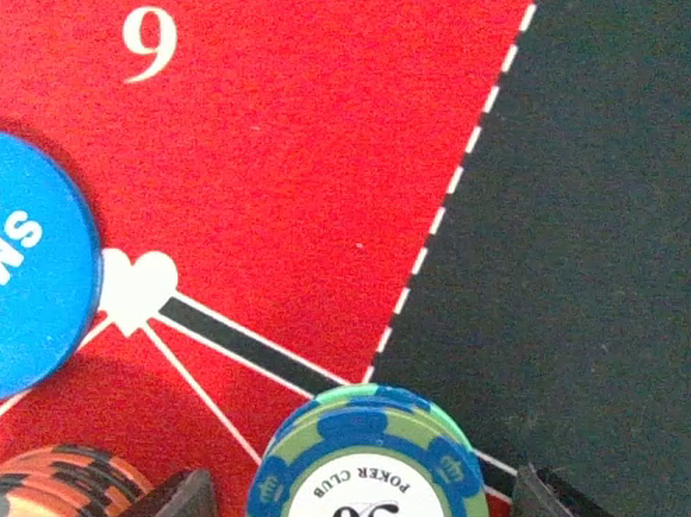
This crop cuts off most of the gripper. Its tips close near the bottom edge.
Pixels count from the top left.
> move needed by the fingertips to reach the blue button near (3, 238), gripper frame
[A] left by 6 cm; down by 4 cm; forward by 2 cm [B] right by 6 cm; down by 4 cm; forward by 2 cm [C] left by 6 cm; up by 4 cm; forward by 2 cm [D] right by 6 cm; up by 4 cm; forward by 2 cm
[C] left by 6 cm; up by 4 cm; forward by 2 cm
